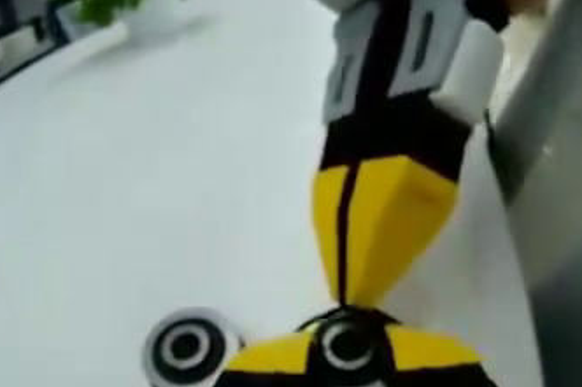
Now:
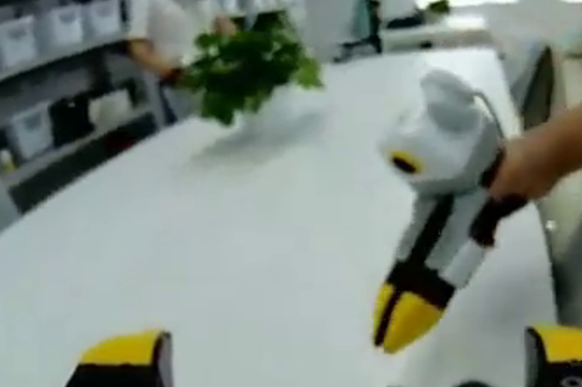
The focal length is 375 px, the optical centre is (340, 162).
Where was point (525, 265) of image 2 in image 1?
hidden
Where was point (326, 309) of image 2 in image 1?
[152, 194]
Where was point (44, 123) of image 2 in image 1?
out of view
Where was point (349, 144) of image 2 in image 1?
[235, 34]
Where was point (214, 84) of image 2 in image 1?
out of view
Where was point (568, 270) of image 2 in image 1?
[509, 137]
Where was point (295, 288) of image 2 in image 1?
[122, 172]
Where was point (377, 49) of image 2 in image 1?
out of view
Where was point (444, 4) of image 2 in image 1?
out of view
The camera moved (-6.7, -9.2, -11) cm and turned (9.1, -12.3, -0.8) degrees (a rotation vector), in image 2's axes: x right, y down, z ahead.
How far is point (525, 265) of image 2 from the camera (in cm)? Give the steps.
In image 1: hidden, so can't triangulate
Estimated depth ≈ 36.7 cm
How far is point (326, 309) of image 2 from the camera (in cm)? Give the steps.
In image 1: (152, 194)
Lens distortion: too large to triangulate
Estimated depth ≈ 37.0 cm
